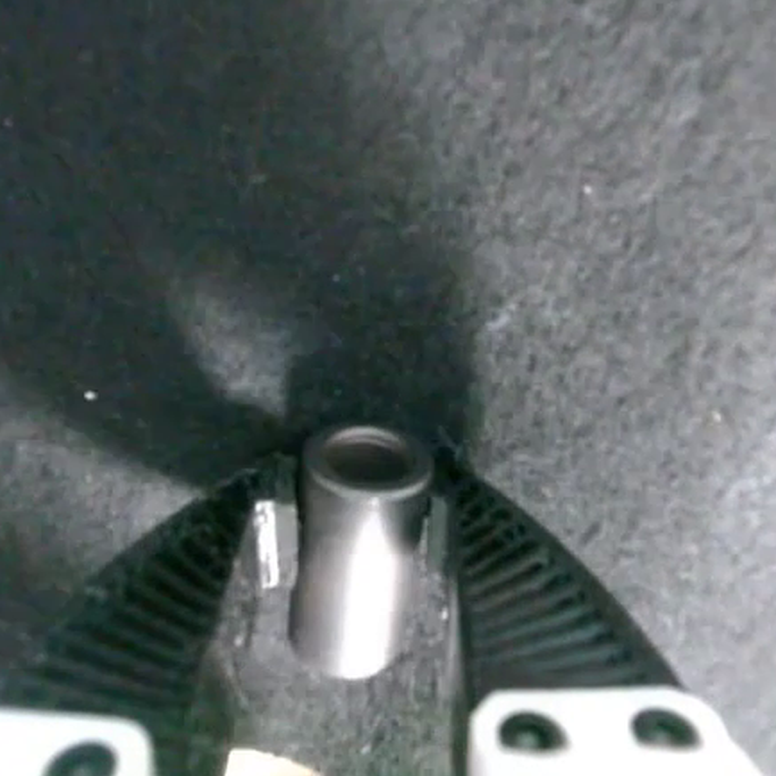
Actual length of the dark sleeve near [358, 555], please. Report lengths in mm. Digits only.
41
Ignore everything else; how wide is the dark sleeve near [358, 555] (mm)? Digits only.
17
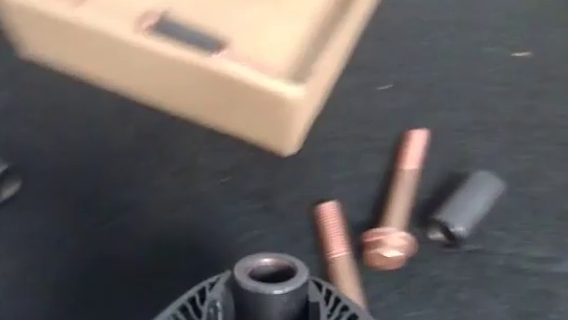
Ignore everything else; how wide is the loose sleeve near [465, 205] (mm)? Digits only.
19
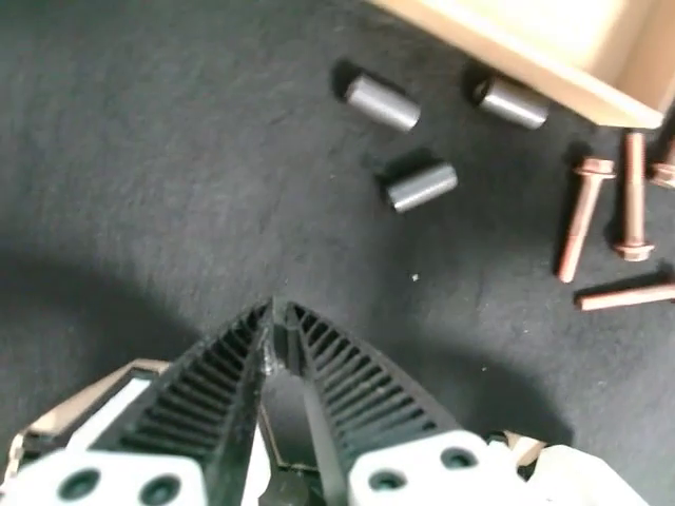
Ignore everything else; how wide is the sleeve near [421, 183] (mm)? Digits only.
16
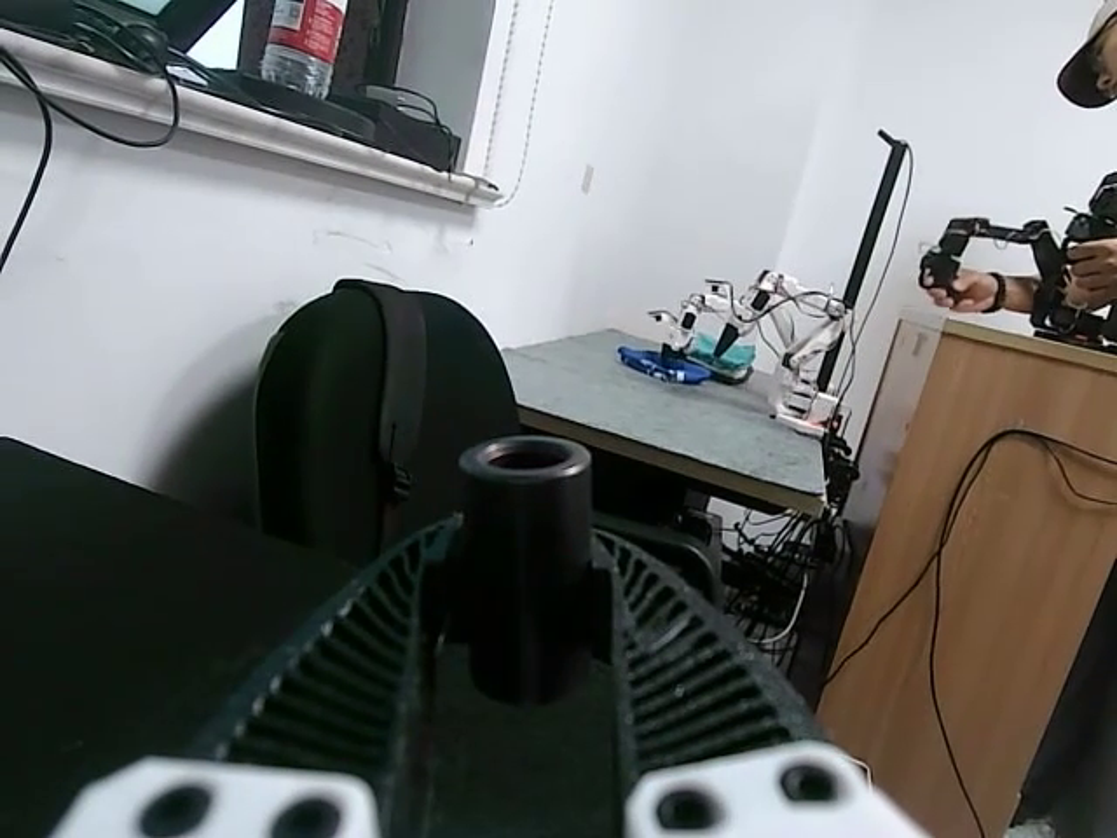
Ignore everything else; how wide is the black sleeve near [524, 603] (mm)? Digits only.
20
